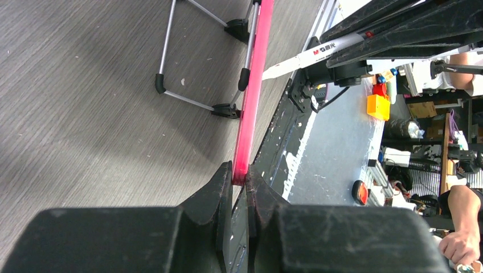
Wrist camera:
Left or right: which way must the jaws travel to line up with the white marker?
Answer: Right
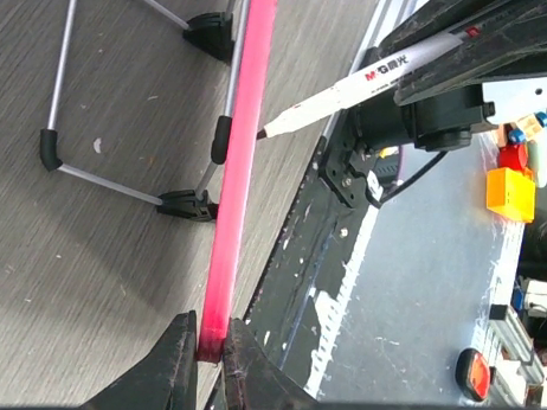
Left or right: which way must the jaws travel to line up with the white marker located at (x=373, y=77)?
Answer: Right
